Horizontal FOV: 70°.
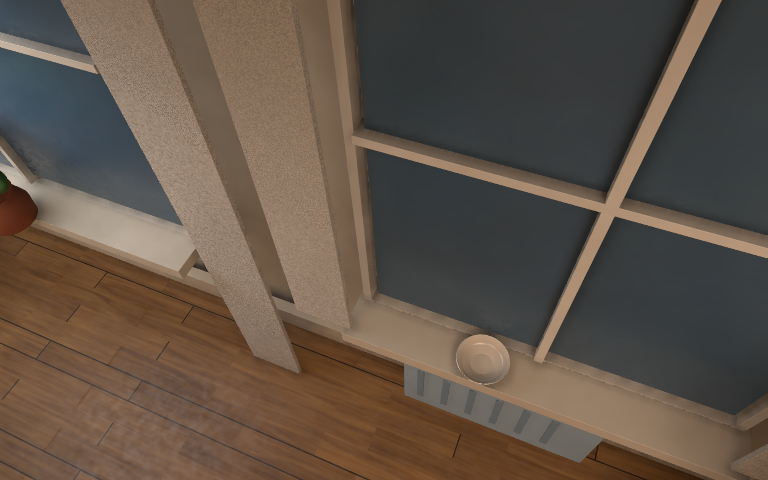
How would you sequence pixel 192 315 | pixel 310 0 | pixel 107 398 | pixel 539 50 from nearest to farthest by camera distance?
pixel 539 50
pixel 310 0
pixel 107 398
pixel 192 315

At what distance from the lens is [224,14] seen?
1.036 meters

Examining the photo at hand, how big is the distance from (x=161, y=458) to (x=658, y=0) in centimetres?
274.3

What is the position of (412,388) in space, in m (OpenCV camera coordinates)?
(0.126, 0.657, 2.438)

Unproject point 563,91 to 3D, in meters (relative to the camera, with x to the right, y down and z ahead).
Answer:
(0.347, -0.287, 1.065)

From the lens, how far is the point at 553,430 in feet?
7.113

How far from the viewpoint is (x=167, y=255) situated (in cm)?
219.3

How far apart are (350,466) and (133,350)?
1.350 metres

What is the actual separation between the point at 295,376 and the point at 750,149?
235.8 centimetres

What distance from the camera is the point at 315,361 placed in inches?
115.10

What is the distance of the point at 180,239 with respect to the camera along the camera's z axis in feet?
7.340

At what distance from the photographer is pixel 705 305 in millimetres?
1380

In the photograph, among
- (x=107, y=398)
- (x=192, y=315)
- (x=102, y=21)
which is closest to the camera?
(x=102, y=21)

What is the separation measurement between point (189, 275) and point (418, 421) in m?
1.494

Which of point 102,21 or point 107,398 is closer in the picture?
point 102,21

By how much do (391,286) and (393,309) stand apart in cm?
12.4

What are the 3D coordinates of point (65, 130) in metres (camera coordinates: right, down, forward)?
(-1.152, -0.396, 1.993)

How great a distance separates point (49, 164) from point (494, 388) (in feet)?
6.504

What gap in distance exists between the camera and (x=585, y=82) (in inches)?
40.63

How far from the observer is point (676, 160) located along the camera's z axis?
42.75 inches

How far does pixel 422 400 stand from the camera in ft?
8.226

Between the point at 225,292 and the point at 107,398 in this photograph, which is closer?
the point at 225,292

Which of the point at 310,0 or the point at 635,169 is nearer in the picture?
the point at 635,169
